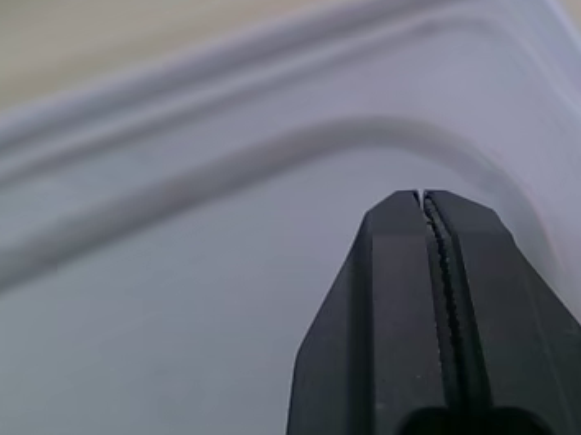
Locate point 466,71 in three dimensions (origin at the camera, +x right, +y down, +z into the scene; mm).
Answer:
(36, -30, 128)

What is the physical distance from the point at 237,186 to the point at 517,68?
6.5 centimetres

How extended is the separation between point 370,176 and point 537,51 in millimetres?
52

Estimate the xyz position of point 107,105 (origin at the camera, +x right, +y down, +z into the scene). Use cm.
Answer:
(-3.2, -2.0, 11.7)

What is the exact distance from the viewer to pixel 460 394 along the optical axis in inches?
2.37

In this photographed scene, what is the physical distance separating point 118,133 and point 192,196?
0.02 metres

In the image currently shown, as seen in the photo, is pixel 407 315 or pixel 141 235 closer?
pixel 407 315

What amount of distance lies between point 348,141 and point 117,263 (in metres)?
0.04

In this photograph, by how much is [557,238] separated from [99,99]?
8.5 cm

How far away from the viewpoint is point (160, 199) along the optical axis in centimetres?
11.2

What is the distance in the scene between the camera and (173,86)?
11.9 centimetres

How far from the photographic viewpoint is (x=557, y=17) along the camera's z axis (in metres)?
0.13

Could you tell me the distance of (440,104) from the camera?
121 millimetres

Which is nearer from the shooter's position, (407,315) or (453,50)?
(407,315)

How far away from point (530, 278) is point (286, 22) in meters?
0.07

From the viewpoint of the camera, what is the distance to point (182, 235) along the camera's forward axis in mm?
112

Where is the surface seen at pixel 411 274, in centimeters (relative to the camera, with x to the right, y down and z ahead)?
(1.3, 0.6, 7.0)

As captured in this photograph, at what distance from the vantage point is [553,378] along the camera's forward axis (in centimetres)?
5.9

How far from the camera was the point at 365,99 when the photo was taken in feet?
0.39

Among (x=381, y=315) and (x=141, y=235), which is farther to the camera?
(x=141, y=235)

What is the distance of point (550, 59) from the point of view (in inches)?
5.21
